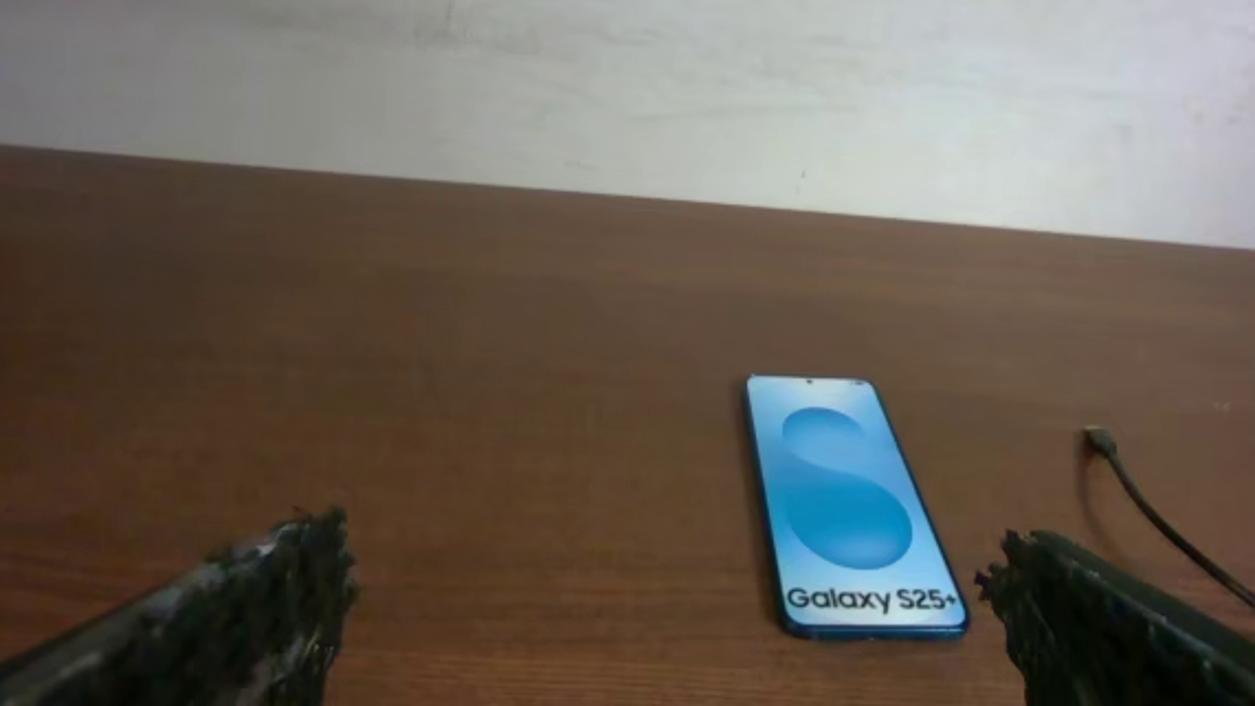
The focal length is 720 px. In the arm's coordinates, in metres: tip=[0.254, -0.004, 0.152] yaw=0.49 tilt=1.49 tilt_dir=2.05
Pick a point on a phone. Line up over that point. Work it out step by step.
Phone: pixel (864, 575)
Going straight down, the gripper lands: below the image
Offset right in the image ≈ 0.088 m
Offset up in the image ≈ 0.135 m
Image right, in the arm's axes = (cos(yaw), sin(yaw)) = (cos(0.49), sin(0.49)) = (0.882, 0.471)
Image up, in the arm's axes = (-sin(yaw), cos(yaw)) = (-0.471, 0.882)
Move = offset right * image right + offset up * image up = 0.088 * (0.882, 0.471) + 0.135 * (-0.471, 0.882) = (0.014, 0.161) m
New position = tip + move = (0.254, -0.004) + (0.014, 0.161) = (0.268, 0.157) m
Length of the move = sqrt(0.014^2 + 0.161^2) = 0.162 m
Lined up already (within 0.02 m)? 0.162 >= 0.02, so no
